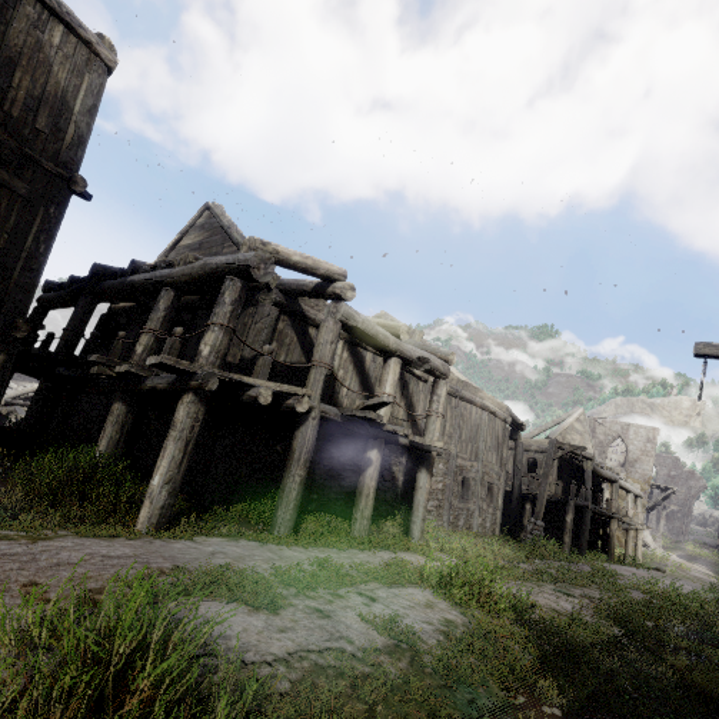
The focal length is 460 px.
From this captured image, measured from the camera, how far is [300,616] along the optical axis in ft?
15.0

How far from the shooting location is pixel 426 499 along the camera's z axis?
1198 cm

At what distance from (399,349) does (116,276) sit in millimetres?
8035

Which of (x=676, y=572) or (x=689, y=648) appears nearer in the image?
(x=689, y=648)

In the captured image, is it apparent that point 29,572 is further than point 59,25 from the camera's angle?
No

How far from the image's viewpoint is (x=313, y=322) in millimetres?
12140

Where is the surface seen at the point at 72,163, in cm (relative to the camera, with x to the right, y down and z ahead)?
(-532, -361, 884)

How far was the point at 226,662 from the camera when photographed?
335 centimetres

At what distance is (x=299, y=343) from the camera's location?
11.9 meters

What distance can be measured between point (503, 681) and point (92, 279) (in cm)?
1300

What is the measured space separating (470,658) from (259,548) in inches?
130

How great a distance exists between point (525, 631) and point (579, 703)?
3.84 feet

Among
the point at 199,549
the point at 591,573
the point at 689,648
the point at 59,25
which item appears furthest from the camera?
the point at 591,573

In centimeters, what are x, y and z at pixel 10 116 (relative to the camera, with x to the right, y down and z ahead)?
(-588, -408, 812)

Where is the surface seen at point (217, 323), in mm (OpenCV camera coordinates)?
(-2353, -581, 7754)

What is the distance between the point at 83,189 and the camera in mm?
8873

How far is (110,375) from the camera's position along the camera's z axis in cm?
844

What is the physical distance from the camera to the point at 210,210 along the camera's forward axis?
15055 mm

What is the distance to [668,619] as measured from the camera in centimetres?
1019

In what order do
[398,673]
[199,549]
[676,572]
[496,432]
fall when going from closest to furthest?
[398,673]
[199,549]
[496,432]
[676,572]

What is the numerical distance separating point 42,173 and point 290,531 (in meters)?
7.84

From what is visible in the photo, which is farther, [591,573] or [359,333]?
[591,573]

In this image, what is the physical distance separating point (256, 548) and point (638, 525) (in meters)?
32.2
